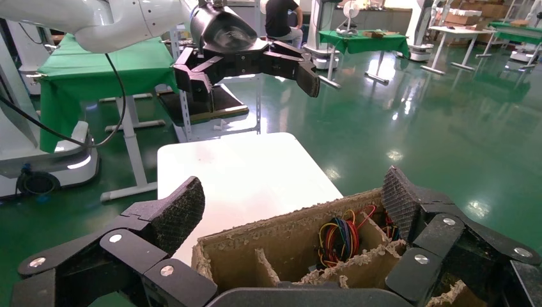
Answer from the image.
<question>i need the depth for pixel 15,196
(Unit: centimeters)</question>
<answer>Looks like 174.5 cm.</answer>
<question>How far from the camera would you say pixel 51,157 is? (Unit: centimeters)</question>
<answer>The camera is 170.5 cm from pixel 51,157.</answer>
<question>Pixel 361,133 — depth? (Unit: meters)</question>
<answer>The camera is 2.750 m from pixel 361,133.</answer>
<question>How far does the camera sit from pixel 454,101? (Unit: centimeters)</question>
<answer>Close to 354.5 cm.</answer>
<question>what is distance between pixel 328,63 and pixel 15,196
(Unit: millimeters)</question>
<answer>approx 3834 mm</answer>
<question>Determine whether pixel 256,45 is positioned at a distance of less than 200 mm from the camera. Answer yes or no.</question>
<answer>No</answer>
